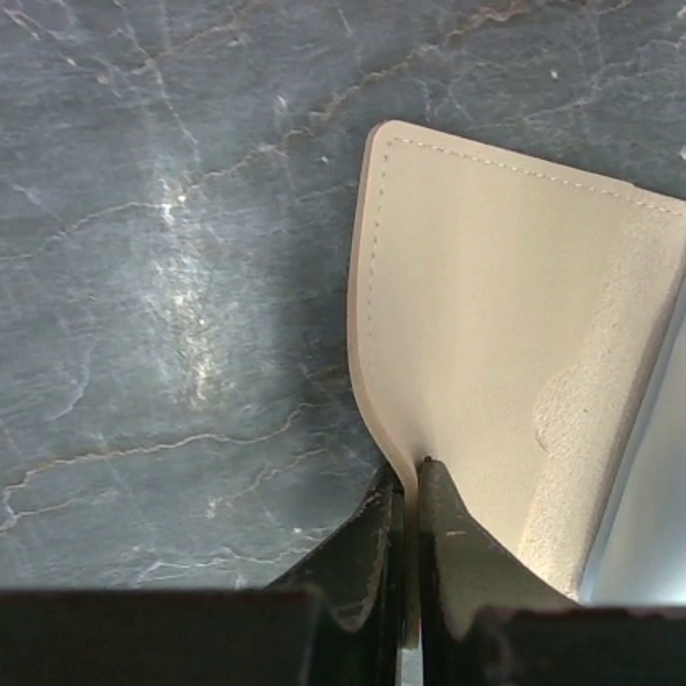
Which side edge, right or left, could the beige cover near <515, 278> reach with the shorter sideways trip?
right

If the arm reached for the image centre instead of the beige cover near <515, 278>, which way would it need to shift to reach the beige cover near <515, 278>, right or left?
right

